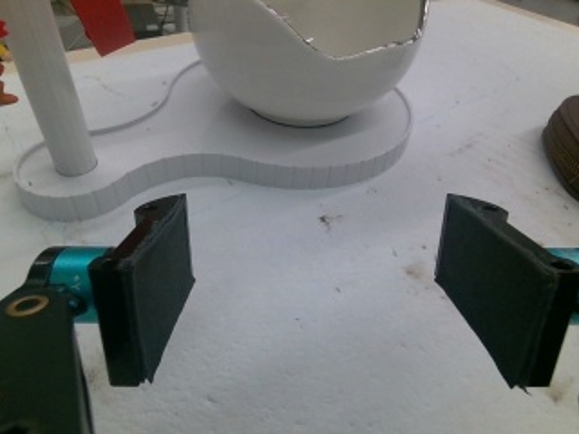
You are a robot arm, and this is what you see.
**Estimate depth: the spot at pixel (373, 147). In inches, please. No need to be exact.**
approx. 9 inches

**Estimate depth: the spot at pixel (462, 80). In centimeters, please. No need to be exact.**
approx. 37 centimeters

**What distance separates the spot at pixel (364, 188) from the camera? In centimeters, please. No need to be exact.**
approx. 23 centimeters

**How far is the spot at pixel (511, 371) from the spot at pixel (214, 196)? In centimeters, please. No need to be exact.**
approx. 16 centimeters

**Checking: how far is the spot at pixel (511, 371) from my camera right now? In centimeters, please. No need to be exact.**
approx. 8 centimeters

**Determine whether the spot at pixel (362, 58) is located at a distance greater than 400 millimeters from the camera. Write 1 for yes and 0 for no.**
0

